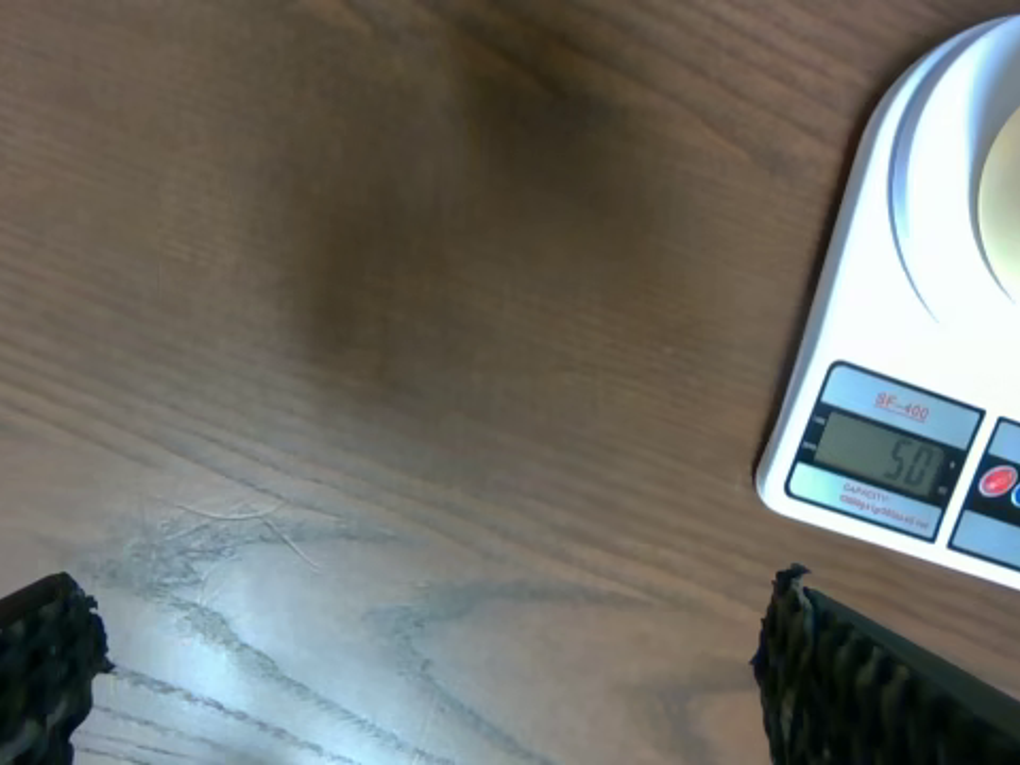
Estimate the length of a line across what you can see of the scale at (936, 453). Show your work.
Physical size ≈ 19.8 cm
Edge pixels: (932, 52), (932, 559)
Size in pixels = 559 − 52 = 507 px
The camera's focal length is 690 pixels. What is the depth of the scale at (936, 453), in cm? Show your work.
Depth = focal length × physical size ÷ size in pixels = 690 × 19.8 ÷ 507 = 26.9 cm
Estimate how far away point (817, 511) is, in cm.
26.4
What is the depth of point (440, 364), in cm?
26.4
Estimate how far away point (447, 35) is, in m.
0.267
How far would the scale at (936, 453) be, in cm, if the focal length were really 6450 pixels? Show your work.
Depth = focal length × physical size ÷ size in pixels = 6450 × 19.8 ÷ 507 = 251.9 cm
